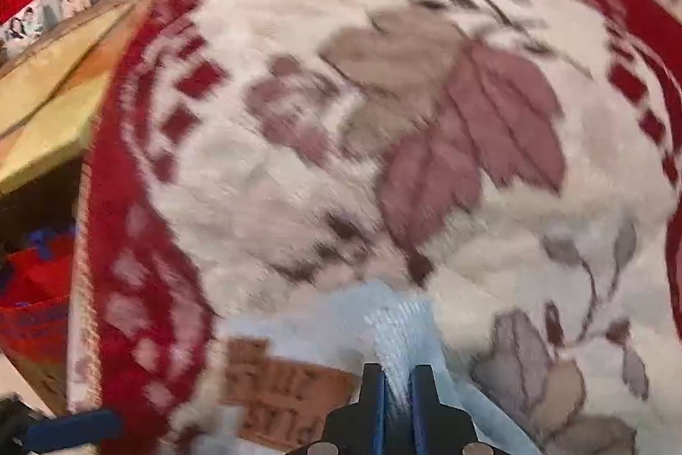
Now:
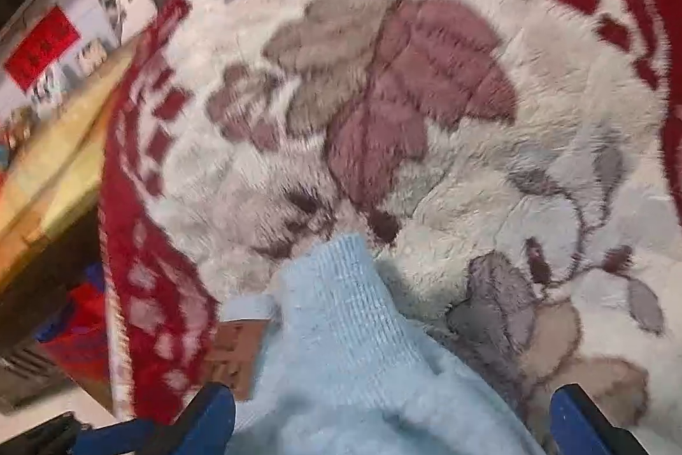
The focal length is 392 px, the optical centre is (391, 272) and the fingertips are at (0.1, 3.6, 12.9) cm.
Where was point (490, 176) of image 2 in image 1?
[526, 238]
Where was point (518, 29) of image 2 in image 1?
[578, 104]
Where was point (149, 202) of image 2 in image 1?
[153, 187]
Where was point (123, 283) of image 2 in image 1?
[104, 272]
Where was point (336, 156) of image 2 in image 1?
[390, 190]
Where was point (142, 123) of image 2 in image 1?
[159, 93]
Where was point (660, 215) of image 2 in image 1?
[656, 296]
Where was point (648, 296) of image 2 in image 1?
[638, 365]
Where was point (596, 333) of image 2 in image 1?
[596, 394]
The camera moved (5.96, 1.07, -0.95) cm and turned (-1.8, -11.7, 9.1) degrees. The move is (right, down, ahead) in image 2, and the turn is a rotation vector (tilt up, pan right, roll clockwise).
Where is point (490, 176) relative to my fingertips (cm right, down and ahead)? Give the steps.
In image 1: (526, 238)
Lens distortion: small
Without the rotation = (526, 238) rotated by (1.8, 11.7, -9.1) degrees = (615, 192)
Shift in x = 615 − 490 = 125 px
Pixels from centre = 615 − 391 = 224 px
Depth = (focal length × move right − pixels from centre × move ahead) ÷ shift = (392 × 5.96 − 224 × (-0.95)) ÷ 125 = (2336.32 − (-212.8)) ÷ 125 = 2549.12 ÷ 125 = 20.4 cm
Right of the camera ≈ 5.4 cm
Down from the camera ≈ -5.2 cm
Offset = (right, down, depth) − fingertips = (5.4, -5.2, 20.4) − (0.1, 3.6, 12.9) = (5.3, -8.8, 7.5) cm
Between the fingers? no
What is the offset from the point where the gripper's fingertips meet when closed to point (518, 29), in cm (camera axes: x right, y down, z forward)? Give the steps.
In image 1: (578, 104)
Lens distortion: large, but it has little effect on this depth
Without the rotation = (578, 104) rotated by (1.8, 11.7, -9.1) degrees = (656, 28)
Shift in x = 656 − 518 = 138 px
Pixels from centre = 656 − 391 = 265 px
Depth = (focal length × move right − pixels from centre × move ahead) ÷ shift = (392 × 5.96 − 265 × (-0.95)) ÷ 138 = (2336.32 − (-251.75)) ÷ 138 = 2588.07 ÷ 138 = 18.8 cm
Right of the camera ≈ 7.4 cm
Down from the camera ≈ -14.2 cm
Offset = (right, down, depth) − fingertips = (7.4, -14.2, 18.8) − (0.1, 3.6, 12.9) = (7.3, -17.8, 5.9) cm
Between the fingers? no
